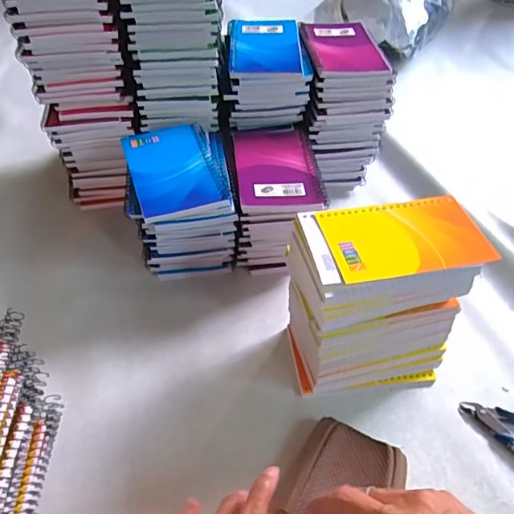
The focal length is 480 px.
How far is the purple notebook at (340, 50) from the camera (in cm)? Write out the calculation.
Opposite edges: (299, 23), (393, 73)
Physical span ~ 12.6 cm
Apparent span = sqrt((393 - 299)**2 + (73 - 23)**2) = 106 px
Distance = focal length * physical span / apparent span = 480 * 12.6 / 106 = 57.1 cm
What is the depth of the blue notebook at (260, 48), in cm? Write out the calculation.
Opposite edges: (228, 48), (300, 48)
Physical span ~ 8.5 cm
Apparent span = 300 - 228 = 72 px
Distance = focal length * physical span / apparent span = 480 * 8.5 / 72 = 56.7 cm
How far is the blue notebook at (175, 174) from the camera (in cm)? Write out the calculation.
Opposite edges: (133, 185), (220, 167)
Physical span ~ 8.9 cm
Apparent span = sqrt((220 - 133)**2 + (185 - 167)**2) = 89 px
Distance = focal length * physical span / apparent span = 480 * 8.9 / 89 = 48.0 cm
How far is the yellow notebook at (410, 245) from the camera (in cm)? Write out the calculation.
Opposite edges: (309, 251), (479, 229)
Physical span ~ 13.9 cm
Apparent span = sqrt((479 - 309)**2 + (251 - 229)**2) = 171 px
Distance = focal length * physical span / apparent span = 480 * 13.9 / 171 = 39.0 cm
